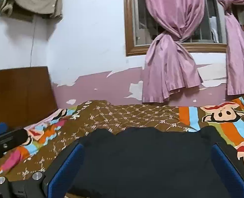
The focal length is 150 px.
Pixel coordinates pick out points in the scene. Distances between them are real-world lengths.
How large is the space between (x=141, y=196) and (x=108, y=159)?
0.427ft

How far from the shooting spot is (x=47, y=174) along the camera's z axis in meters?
0.072

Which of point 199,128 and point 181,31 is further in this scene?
point 181,31

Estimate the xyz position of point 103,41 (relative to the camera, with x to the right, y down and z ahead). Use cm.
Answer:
(-17.8, -52.2, 131.0)

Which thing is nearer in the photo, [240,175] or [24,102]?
[240,175]

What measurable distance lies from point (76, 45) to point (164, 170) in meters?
1.402

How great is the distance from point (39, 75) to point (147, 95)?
3.463ft

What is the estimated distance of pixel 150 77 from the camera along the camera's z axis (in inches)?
47.49

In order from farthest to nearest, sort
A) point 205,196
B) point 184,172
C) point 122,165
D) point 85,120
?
point 85,120
point 122,165
point 184,172
point 205,196

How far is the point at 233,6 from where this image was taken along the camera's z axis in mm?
953

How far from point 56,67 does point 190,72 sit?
132.5 centimetres

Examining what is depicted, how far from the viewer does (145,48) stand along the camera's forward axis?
1223 millimetres

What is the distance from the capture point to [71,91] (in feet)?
4.928

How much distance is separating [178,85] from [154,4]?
0.717 metres

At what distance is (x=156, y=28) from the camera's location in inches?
47.71

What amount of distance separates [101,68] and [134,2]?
0.706 meters

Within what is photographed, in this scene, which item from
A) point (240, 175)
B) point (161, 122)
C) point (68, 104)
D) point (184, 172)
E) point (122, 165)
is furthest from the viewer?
point (68, 104)

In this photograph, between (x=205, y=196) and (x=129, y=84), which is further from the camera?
(x=129, y=84)

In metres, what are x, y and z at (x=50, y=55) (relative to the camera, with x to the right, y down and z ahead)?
(-0.806, -0.464, 1.489)

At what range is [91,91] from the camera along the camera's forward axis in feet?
4.721

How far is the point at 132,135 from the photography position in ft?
1.479

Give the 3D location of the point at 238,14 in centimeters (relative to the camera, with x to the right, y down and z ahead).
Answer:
(107.9, -84.3, 94.9)

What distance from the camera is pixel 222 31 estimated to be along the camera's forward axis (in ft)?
3.315
